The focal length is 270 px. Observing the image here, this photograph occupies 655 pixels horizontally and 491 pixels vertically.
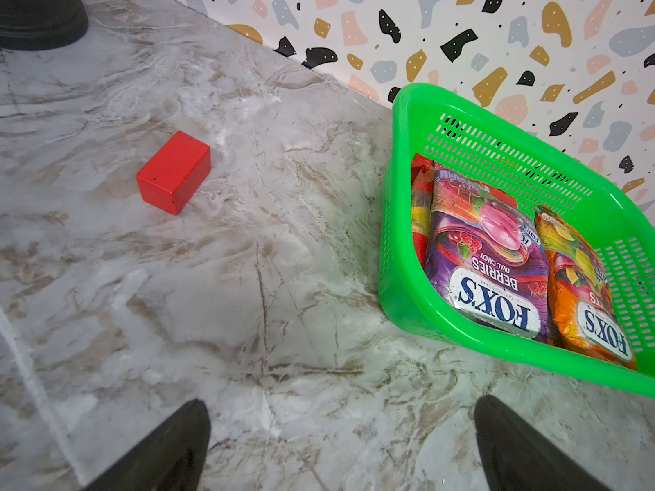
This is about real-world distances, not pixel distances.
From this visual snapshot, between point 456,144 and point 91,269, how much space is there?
1.167 ft

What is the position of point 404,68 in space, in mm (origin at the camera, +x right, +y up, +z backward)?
(115, 244, -410)

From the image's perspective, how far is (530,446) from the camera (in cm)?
6.5

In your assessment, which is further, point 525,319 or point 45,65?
point 45,65

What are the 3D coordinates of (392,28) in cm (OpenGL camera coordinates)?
(8.9, 27.1, -37.6)

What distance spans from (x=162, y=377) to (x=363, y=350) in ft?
0.481

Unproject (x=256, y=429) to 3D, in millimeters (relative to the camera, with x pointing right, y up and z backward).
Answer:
(-47, -116, -183)

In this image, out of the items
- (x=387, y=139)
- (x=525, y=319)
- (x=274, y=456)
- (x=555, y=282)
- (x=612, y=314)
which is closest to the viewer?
(x=274, y=456)

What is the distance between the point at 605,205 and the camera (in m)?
0.343

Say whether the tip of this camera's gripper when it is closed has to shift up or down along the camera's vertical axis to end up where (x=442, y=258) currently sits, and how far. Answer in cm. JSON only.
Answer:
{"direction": "up", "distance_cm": 4.4}

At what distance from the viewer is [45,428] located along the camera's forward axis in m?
0.155

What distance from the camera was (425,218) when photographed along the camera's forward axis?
9.71 inches

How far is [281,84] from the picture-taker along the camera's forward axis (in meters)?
0.363

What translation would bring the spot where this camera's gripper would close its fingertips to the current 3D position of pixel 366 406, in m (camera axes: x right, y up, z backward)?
(0.026, -0.065, -0.118)

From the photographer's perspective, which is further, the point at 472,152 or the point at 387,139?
the point at 387,139

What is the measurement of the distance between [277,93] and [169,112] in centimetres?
12.7

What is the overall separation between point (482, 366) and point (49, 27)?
0.498 meters

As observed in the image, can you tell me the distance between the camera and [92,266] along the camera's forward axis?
199 millimetres

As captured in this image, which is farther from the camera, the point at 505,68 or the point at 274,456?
the point at 505,68

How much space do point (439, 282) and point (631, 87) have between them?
47.4 cm

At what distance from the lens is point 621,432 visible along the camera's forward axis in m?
0.283

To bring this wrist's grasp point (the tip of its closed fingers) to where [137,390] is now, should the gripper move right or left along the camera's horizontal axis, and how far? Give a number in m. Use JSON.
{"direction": "left", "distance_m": 0.122}

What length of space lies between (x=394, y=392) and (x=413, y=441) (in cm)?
3.6

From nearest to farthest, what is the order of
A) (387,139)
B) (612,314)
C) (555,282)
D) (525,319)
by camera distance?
(525,319) → (555,282) → (612,314) → (387,139)

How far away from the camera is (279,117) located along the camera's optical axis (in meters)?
0.334

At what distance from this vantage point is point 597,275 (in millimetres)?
290

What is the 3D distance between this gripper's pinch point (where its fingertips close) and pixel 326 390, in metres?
0.126
